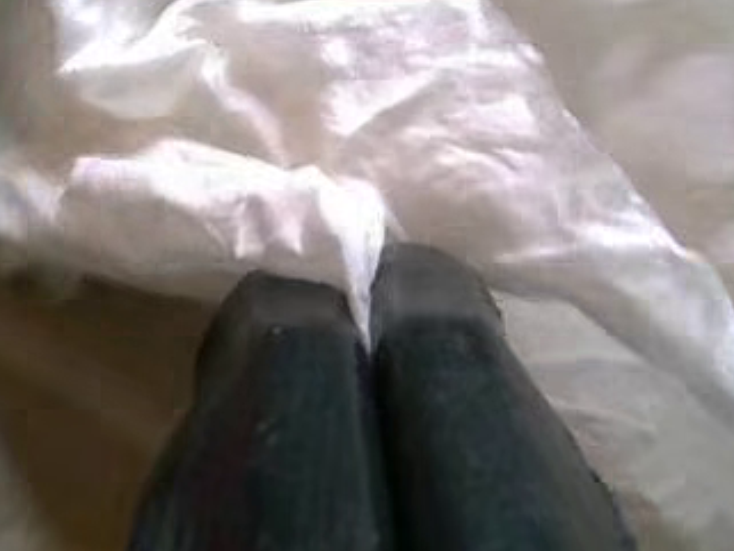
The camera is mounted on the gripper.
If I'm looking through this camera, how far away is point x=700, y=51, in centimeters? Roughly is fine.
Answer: Roughly 12 cm from the viewpoint.
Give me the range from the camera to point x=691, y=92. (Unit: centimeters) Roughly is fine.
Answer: Looks like 12 cm.
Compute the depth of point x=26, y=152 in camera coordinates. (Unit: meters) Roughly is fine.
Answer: It's roughly 0.11 m from the lens.
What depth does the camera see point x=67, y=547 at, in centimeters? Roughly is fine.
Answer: 11 cm.
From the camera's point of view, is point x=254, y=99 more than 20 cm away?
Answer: no
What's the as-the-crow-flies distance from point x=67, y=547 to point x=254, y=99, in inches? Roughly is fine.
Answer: The distance is about 2 in.
